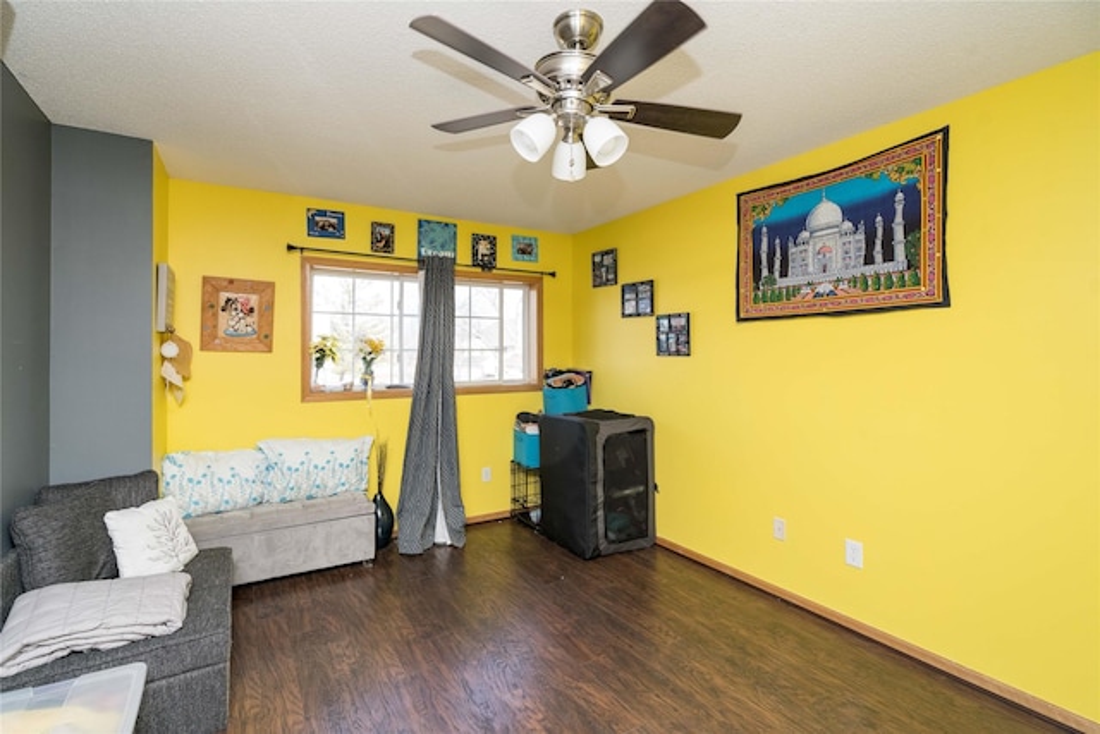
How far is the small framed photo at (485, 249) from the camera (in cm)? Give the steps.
Opposite edges: (484, 233), (484, 270)
Physical span ≈ 30.1 cm
Span in the image = 270 - 233 = 37 px
Focal length ≈ 520 px
Distance = focal length × physical span / span in the image = 520 × 30.1 / 37 = 423.0 cm
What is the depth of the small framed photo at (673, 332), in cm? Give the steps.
Opposite edges: (673, 313), (673, 356)
Physical span ≈ 30.8 cm
Span in the image = 356 - 313 = 43 px
Distance = focal length × physical span / span in the image = 520 × 30.8 / 43 = 372.5 cm
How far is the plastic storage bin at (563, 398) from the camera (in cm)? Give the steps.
Opposite edges: (542, 401), (588, 399)
Physical span ≈ 37.5 cm
Span in the image = √((588 - 542)² + (401 - 399)²) = 46 px
Distance = focal length × physical span / span in the image = 520 × 37.5 / 46 = 423.9 cm
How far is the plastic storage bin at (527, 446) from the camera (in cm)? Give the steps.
Opposite edges: (525, 431), (525, 468)
Physical span ≈ 29.7 cm
Span in the image = 468 - 431 = 37 px
Distance = focal length × physical span / span in the image = 520 × 29.7 / 37 = 417.4 cm
